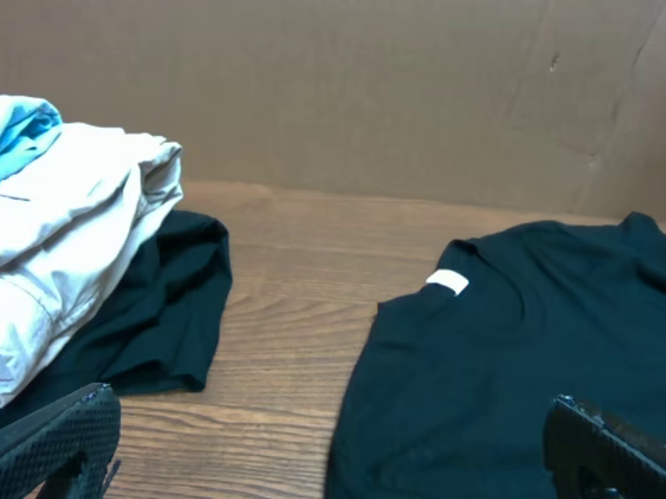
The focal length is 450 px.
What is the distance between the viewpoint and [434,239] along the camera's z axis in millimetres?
533

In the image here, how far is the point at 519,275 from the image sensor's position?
469 millimetres

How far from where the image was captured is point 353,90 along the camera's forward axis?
559 millimetres

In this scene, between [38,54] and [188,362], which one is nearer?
[188,362]

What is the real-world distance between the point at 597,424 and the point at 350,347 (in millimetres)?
286

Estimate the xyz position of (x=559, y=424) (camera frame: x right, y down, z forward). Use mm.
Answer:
(46, 36, 90)

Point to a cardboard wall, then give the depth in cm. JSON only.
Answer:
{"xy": [375, 83], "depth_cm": 55.4}

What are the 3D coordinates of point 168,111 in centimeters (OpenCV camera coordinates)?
(-20.9, -17.6, 57.3)

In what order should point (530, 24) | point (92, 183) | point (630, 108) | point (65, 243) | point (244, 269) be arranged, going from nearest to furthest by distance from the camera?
point (65, 243) < point (92, 183) < point (244, 269) < point (530, 24) < point (630, 108)

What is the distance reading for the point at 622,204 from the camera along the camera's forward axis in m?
0.635

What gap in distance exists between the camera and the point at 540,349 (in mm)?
375

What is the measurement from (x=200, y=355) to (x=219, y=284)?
0.326ft

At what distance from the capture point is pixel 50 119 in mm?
333

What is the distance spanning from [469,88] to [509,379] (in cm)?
37.1

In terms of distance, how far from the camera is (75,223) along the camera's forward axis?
281mm

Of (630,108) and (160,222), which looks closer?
(160,222)

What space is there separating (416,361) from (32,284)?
0.259 metres

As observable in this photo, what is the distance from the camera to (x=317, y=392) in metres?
0.313
